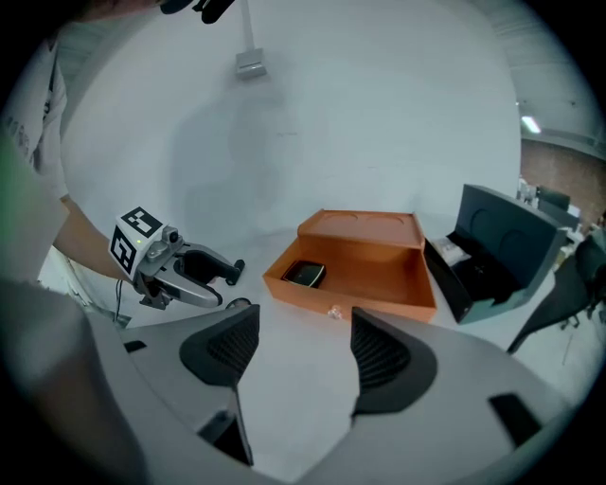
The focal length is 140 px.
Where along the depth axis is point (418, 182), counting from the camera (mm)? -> Approximately 456 millimetres
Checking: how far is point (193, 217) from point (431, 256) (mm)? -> Approximately 733 millimetres
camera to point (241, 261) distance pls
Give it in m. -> Approximately 0.344 metres
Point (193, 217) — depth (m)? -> Approximately 0.476 metres
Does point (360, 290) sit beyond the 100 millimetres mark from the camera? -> Yes
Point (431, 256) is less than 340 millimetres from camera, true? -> Yes
